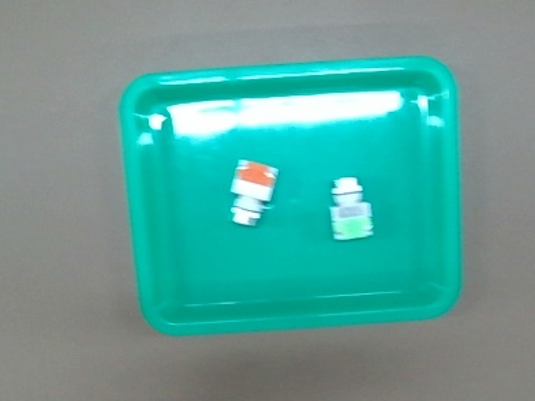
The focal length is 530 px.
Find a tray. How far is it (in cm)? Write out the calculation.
Location: (371, 120)
Endpoints: (129, 206), (457, 185)
Apparent size = √((457 − 129)² + (206 − 185)²) = 329 px
Real size ≈ 33.0 cm
Depth = focal length × real size / apparent size = 530 × 33.0 / 329 = 53.2 cm
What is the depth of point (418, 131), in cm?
54.9
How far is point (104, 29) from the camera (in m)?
0.529
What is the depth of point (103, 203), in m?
0.556
